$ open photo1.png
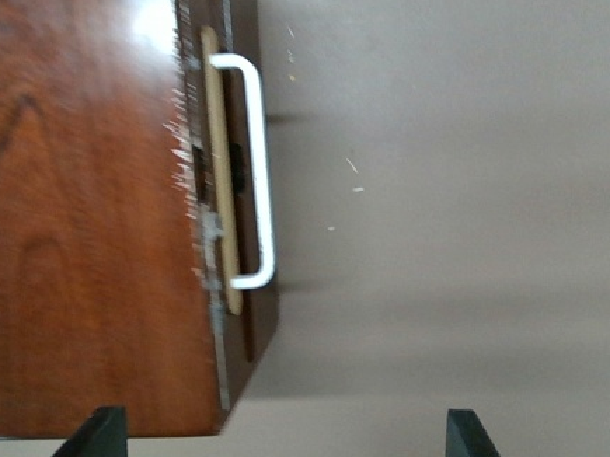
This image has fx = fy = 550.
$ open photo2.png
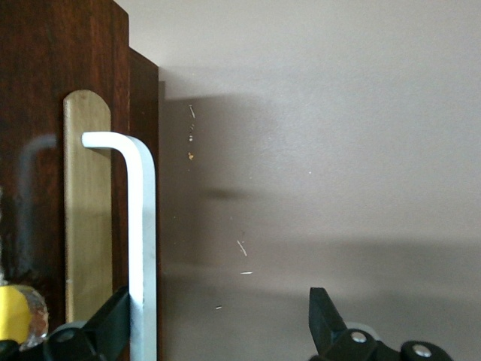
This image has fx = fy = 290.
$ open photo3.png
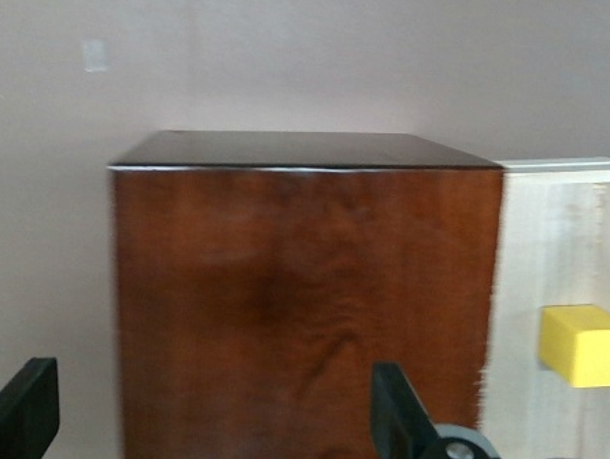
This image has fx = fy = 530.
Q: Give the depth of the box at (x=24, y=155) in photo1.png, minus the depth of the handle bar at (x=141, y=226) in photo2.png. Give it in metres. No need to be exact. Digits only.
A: 0.21
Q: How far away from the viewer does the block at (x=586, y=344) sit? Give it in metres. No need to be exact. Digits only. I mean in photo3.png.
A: 0.41
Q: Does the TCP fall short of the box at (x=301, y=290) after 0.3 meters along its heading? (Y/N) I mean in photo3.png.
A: N
